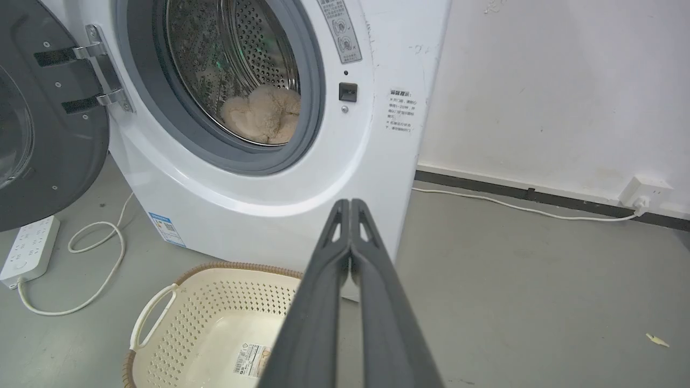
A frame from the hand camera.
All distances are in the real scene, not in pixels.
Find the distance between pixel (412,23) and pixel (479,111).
Pixel (412,23) and pixel (479,111) sit about 24.5 in from each other.

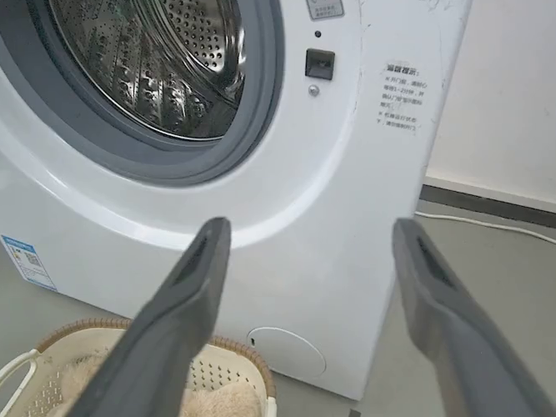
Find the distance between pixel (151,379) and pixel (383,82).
Pixel (151,379) and pixel (383,82) sit about 10.5 in from each other.

